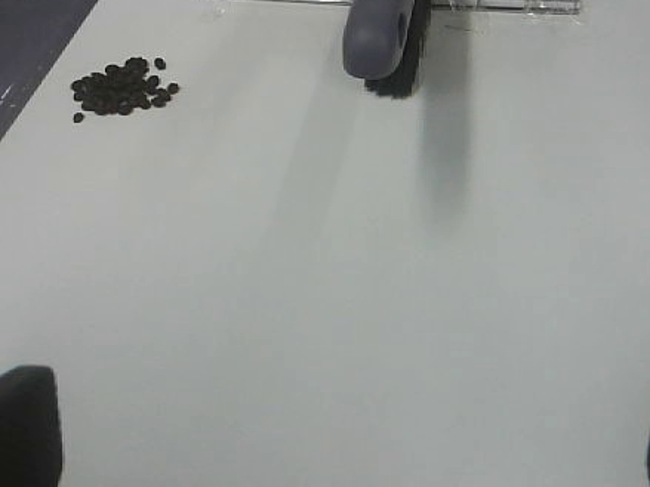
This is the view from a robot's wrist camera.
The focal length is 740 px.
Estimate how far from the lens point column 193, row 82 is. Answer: Its depth is about 523 millimeters.
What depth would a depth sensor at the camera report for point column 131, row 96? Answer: The depth is 516 millimeters.
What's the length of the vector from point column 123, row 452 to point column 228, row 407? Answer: Close to 52 millimeters.
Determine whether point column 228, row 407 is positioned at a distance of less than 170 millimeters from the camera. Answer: No.
